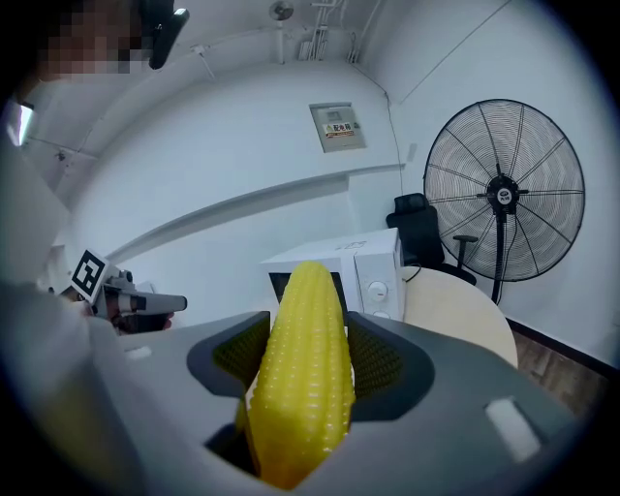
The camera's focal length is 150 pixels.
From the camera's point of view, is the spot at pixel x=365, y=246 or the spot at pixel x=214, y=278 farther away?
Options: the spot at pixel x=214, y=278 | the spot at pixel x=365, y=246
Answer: the spot at pixel x=214, y=278
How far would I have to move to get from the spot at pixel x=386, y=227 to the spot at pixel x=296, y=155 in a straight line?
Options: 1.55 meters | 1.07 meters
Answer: 1.07 meters
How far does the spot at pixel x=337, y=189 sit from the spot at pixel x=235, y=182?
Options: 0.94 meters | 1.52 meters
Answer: 0.94 meters
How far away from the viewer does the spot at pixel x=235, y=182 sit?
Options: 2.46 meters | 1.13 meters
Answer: 1.13 meters
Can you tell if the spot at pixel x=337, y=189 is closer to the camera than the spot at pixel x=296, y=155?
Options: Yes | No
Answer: No
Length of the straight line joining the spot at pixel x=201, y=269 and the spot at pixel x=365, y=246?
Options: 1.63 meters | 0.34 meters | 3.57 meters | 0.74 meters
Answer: 1.63 meters
